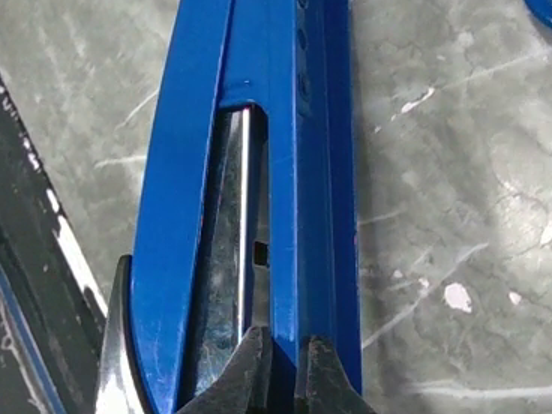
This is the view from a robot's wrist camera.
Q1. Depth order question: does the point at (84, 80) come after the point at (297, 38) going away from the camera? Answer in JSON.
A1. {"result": true}

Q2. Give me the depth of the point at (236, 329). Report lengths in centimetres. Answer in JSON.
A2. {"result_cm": 14.8}

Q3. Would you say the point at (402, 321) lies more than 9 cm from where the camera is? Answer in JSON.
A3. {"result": true}

